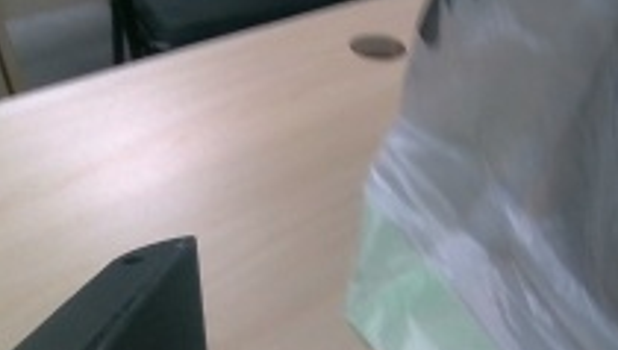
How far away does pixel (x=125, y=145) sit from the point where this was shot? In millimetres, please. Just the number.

432

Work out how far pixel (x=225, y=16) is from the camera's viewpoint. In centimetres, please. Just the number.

114.9

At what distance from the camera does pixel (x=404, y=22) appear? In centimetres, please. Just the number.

60.9

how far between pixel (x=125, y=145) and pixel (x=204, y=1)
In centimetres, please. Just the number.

80.9

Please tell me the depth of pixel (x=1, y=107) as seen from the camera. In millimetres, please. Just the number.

463

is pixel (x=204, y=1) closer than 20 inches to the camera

no

